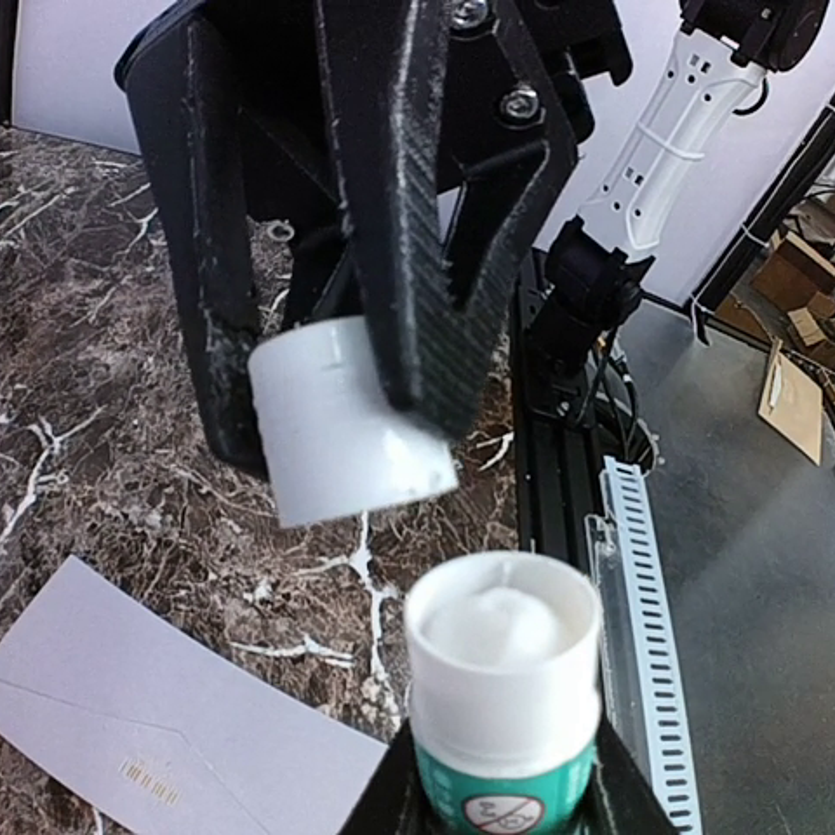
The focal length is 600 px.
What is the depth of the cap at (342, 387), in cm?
6.8
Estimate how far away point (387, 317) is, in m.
0.06
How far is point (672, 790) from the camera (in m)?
0.33
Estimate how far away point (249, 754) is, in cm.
25.4
